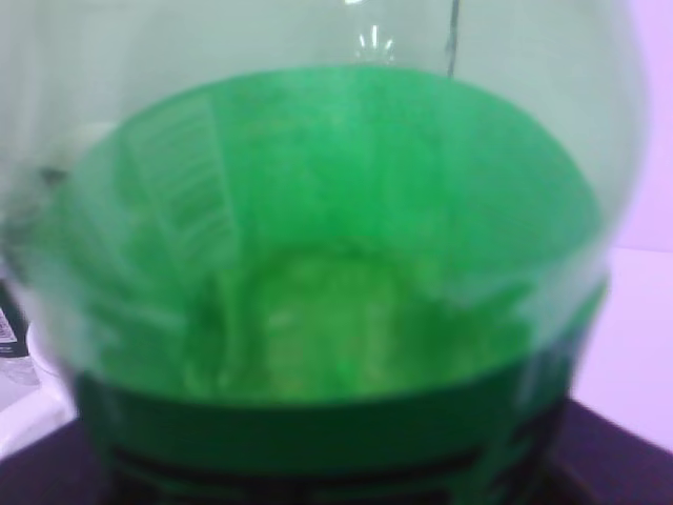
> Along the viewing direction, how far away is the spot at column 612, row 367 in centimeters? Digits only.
35.4
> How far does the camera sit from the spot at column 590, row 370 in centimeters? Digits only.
35.4
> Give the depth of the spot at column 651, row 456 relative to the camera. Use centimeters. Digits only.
6.4
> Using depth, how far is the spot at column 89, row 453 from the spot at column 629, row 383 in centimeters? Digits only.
36.1
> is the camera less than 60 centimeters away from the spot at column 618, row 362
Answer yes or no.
yes
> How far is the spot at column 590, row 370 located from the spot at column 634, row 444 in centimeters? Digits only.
32.5
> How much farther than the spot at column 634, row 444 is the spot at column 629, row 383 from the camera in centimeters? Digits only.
27.7
